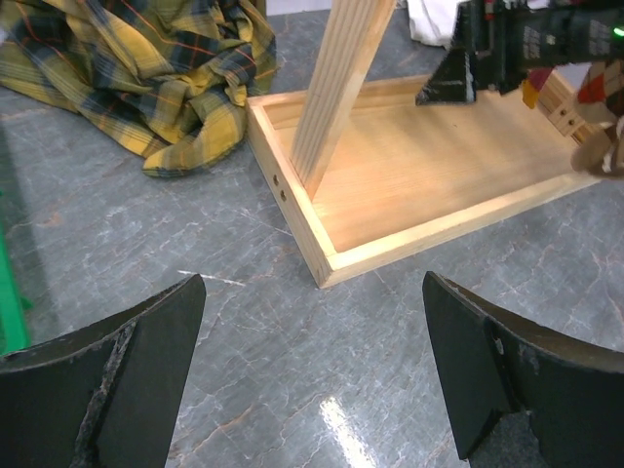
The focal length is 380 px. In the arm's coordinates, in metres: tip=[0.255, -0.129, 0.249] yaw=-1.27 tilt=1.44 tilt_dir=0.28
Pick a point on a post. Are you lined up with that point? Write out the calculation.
Post: at (336, 88)
Spot straight below the gripper: (261, 392)
Offset right in the picture ≈ 0.028 m
Offset up in the picture ≈ 0.196 m
Picture right, in the arm's axes = (cos(yaw), sin(yaw)) = (cos(-1.27), sin(-1.27)) = (0.296, -0.955)
Picture up, in the arm's axes = (-sin(yaw), cos(yaw)) = (0.955, 0.296)
Move = offset right × picture right + offset up × picture up = 0.028 × (0.296, -0.955) + 0.196 × (0.955, 0.296) = (0.195, 0.031) m
Goal = tip + move = (0.255, -0.129) + (0.195, 0.031) = (0.450, -0.098) m
Length of the move = √(0.195² + 0.031²) = 0.197 m
Lined up (within 0.02 m)? 0.197 ≥ 0.02, so no
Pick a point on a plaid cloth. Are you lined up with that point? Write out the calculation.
Plaid cloth: at (146, 78)
Spot straight below the gripper: (261, 392)
Offset right in the picture ≈ -0.157 m
Offset up in the picture ≈ 0.305 m
Picture right, in the arm's axes = (cos(yaw), sin(yaw)) = (cos(-1.27), sin(-1.27)) = (0.296, -0.955)
Picture up, in the arm's axes = (-sin(yaw), cos(yaw)) = (0.955, 0.296)
Move = offset right × picture right + offset up × picture up = -0.157 × (0.296, -0.955) + 0.305 × (0.955, 0.296) = (0.245, 0.240) m
Goal = tip + move = (0.255, -0.129) + (0.245, 0.240) = (0.500, 0.111) m
Length of the move = √(0.245² + 0.240²) = 0.343 m
Lined up (within 0.02 m)? 0.343 ≥ 0.02, so no
